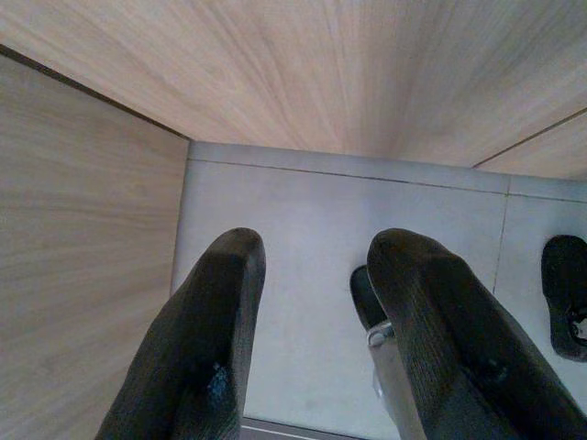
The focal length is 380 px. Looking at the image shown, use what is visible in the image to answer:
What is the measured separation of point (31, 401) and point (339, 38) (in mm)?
496

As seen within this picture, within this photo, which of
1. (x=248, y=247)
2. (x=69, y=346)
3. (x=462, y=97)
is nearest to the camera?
(x=248, y=247)

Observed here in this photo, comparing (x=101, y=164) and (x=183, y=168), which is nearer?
(x=101, y=164)

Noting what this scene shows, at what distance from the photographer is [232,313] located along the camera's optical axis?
0.062 m

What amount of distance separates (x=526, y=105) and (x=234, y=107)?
11.05 inches

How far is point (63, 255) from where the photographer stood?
1.440 feet

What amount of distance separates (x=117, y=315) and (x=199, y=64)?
16.69 inches

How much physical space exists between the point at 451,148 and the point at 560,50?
0.285 m

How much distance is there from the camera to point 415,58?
0.231 metres

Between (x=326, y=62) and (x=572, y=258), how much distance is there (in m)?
0.583

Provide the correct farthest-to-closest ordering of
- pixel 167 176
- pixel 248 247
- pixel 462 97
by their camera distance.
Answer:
pixel 167 176 → pixel 462 97 → pixel 248 247

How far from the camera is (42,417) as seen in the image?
439mm

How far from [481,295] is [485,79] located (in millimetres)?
231

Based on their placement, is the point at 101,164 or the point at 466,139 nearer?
the point at 466,139

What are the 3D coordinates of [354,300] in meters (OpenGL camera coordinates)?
(0.104, -0.147, -0.663)

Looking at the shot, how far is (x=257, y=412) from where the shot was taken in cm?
70.5

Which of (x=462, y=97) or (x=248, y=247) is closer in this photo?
(x=248, y=247)

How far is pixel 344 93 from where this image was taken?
1.045ft

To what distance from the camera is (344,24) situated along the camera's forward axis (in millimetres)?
204

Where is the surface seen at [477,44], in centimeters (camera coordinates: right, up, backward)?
(10.0, 9.6, -20.4)

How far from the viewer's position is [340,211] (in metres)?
0.673

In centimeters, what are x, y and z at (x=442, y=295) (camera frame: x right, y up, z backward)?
(2.6, -1.4, -6.6)

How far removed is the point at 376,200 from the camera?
663mm
